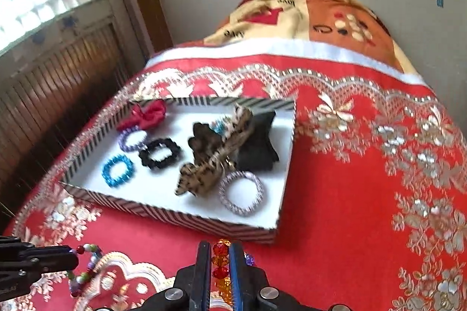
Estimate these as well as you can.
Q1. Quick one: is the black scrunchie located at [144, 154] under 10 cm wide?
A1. Yes.

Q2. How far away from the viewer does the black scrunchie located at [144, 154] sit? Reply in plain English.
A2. I'd estimate 34.0 cm.

